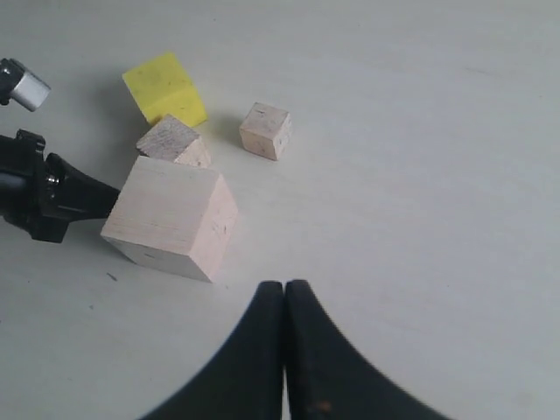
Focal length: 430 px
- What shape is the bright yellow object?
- A cube
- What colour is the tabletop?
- The tabletop is light grey.
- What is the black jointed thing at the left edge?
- It is part of a robot gripper.
- Can you estimate how far the smallest bare wood cube at pixel (265,130) is from the spot at (58,64)?
- ~33.4 centimeters
- Is the distance from the camera to the large pale wood cube at pixel (172,216) smaller than the distance from the camera to the yellow cube at pixel (165,87)? (Y/N)
- Y
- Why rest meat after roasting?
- Resting lets the juices settle so the meat stays moist when it is cut.
- Depth to the smaller bare wood cube at pixel (174,144), please.
- ~41.9 centimeters
- closer one? the spot at (58,64) / the smallest bare wood cube at pixel (265,130)
- the smallest bare wood cube at pixel (265,130)
